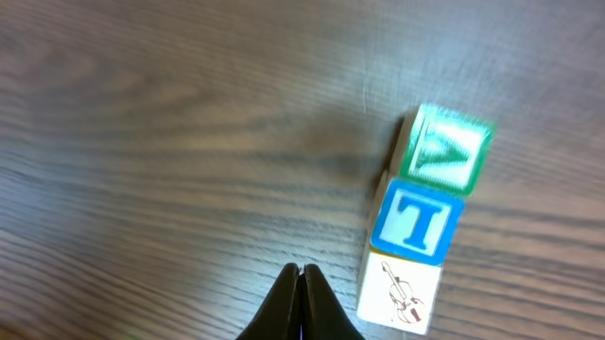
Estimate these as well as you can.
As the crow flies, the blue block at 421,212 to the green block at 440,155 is 2.3 cm.
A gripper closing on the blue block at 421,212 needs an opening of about 3.0 cm.
